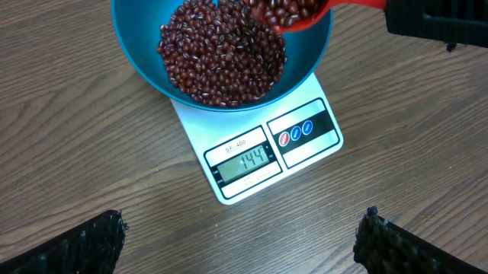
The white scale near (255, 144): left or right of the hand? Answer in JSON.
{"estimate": "right"}
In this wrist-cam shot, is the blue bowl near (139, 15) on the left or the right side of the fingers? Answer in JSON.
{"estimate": "left"}
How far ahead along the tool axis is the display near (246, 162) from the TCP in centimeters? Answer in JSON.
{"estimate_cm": 15.3}
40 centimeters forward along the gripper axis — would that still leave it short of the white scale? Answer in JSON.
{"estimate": false}
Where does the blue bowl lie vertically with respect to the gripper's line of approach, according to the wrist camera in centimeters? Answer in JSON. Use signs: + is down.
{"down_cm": -7.4}
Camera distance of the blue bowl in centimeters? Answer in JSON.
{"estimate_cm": 21.0}
